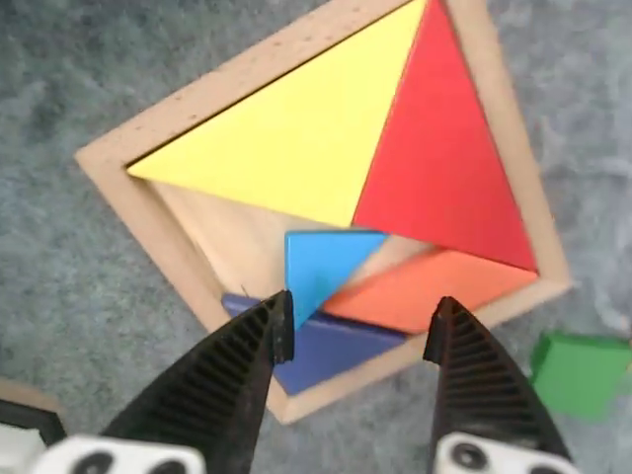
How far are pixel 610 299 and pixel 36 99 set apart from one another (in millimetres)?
221

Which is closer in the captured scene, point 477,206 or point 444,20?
point 444,20

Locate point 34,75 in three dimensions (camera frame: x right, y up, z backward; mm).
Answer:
(-81, 46, -131)

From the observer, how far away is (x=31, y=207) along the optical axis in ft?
0.475

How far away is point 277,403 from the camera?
172 millimetres

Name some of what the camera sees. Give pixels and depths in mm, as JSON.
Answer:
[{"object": "green square", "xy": [578, 370], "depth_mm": 187}, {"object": "small light-blue triangle", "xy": [321, 268], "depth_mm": 153}, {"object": "large yellow triangle", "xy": [287, 148], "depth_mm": 135}, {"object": "square wooden tray", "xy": [163, 248], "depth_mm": 145}]

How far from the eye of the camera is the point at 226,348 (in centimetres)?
10.3

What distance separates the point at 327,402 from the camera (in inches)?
6.83

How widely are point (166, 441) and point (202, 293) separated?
0.253 feet

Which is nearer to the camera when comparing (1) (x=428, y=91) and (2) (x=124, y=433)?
(2) (x=124, y=433)

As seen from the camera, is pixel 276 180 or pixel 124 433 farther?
pixel 276 180

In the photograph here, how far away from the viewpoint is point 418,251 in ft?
0.524

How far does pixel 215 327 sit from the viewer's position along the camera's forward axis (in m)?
0.158

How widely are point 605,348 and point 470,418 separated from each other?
0.451 feet

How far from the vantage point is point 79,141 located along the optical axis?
13.9 cm

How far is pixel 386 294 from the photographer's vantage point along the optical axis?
16.0 cm

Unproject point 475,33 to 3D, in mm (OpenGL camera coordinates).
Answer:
(48, 57, -130)
